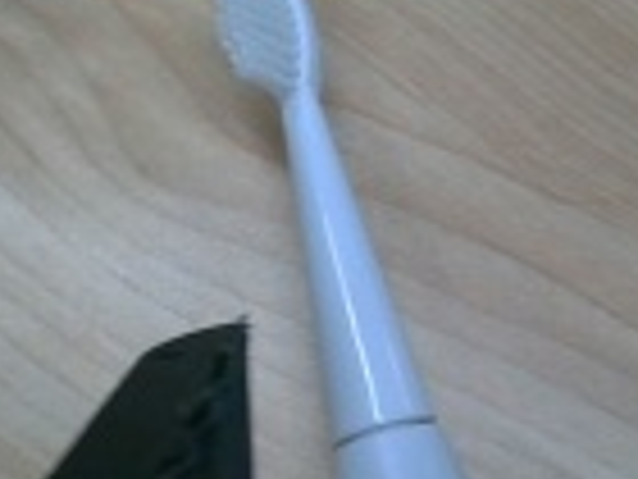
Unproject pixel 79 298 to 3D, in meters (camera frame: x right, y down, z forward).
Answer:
(-0.038, 0.010, 0.166)

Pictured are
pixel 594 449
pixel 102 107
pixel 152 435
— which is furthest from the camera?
pixel 102 107

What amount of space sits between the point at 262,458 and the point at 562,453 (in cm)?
4.8

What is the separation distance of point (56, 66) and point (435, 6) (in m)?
0.068

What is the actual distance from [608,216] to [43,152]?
97mm

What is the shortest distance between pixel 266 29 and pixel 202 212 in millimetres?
32

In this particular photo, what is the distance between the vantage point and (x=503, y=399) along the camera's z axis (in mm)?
157

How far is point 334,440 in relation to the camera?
0.141m

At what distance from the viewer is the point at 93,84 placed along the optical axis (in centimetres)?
18.1

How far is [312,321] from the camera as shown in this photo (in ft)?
0.534

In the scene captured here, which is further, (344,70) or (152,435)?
(344,70)

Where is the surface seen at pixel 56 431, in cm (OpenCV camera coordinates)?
(-4.1, 3.0, 15.8)

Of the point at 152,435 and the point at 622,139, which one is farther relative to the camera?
the point at 622,139

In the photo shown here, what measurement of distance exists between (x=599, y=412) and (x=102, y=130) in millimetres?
97

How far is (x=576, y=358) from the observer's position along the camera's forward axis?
159 mm

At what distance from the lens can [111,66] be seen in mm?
182

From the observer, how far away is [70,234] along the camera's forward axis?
0.560 feet

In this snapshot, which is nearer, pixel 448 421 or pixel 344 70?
pixel 448 421

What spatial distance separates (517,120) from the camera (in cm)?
17.5

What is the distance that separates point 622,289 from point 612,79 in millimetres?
40

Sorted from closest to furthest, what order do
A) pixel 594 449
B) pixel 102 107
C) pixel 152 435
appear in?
pixel 152 435, pixel 594 449, pixel 102 107

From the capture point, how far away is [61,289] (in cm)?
16.7

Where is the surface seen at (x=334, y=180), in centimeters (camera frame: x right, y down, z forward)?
(0.3, -0.9, 15.6)
